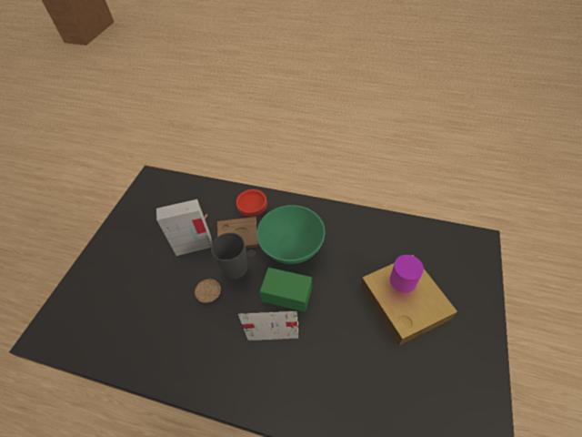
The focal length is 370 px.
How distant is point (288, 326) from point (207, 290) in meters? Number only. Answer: 0.200
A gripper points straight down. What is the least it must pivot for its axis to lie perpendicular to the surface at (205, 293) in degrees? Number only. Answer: 0
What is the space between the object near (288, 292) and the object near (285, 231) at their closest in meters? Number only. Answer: 0.018
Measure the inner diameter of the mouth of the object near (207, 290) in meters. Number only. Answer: 0.049
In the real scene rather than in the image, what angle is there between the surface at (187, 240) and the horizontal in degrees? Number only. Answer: 90
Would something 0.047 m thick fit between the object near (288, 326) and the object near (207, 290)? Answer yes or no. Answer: Yes
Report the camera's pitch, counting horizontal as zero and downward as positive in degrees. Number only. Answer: 52
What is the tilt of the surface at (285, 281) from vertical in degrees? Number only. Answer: 90
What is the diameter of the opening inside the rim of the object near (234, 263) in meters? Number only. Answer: 0.061
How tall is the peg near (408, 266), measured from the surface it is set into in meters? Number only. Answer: 0.052
